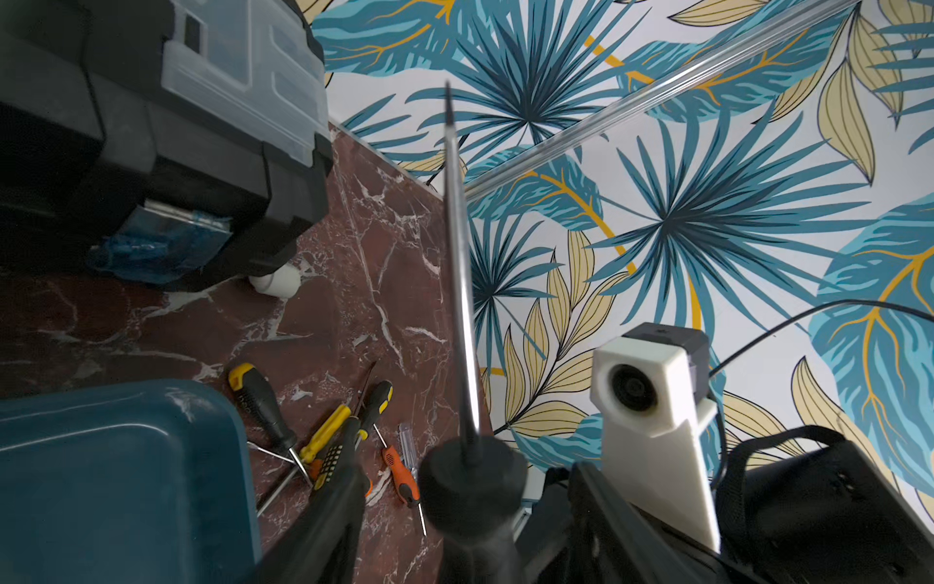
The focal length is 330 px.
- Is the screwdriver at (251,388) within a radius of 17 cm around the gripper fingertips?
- nope
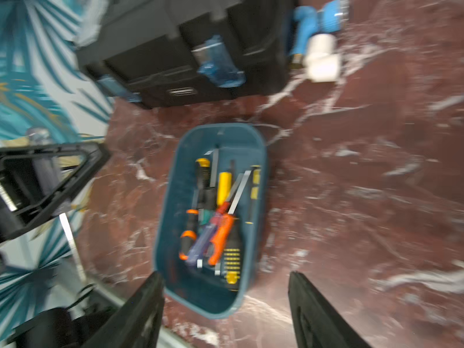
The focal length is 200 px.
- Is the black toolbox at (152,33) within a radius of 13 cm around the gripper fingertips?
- nope
